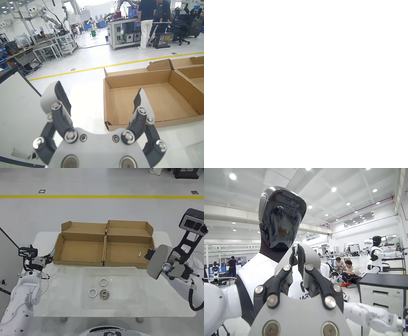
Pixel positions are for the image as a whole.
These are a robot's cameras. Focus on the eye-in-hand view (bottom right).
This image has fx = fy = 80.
How far is the spot at pixel (217,241) from the spot at pixel (284,212)?
[a] 4.4 m [b] 7.3 m [c] 2.6 m
Answer: b
From the camera, how far is the spot at pixel (360,176)?
[a] 2.0 m [b] 1.4 m [c] 3.0 m [d] 4.4 m
Answer: c
Is the spot at pixel (371,248) located more distant from the camera compared to the spot at pixel (323,230)?
[a] Yes [b] No
Answer: b
Is the spot at pixel (284,212) less than 0.4 m from the camera?
[a] No [b] Yes
Answer: b
how far away is the spot at pixel (271,239) from the camera in this shot
[a] 0.6 m [b] 0.3 m
Answer: b
Give me the direct distance from the spot at pixel (371,248) to the spot at pixel (336,218).
[a] 12.0 m [b] 5.8 m [c] 2.8 m
Answer: b
